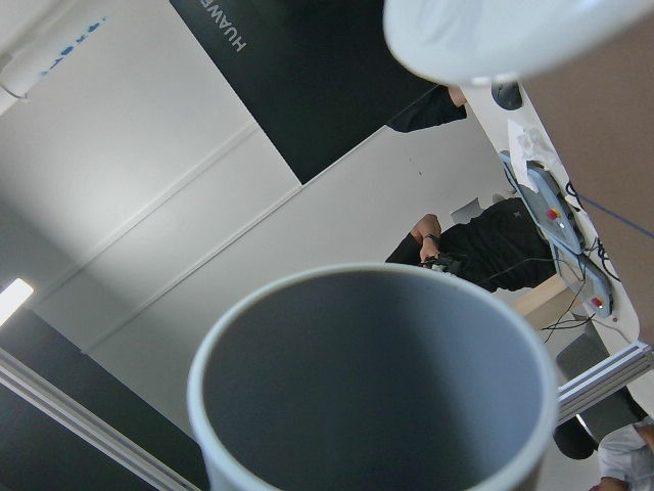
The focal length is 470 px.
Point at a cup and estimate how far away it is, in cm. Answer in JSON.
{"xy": [353, 377], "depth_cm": 14.8}
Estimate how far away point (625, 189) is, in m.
0.620
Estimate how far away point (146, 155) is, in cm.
255.0
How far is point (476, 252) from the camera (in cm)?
190.3
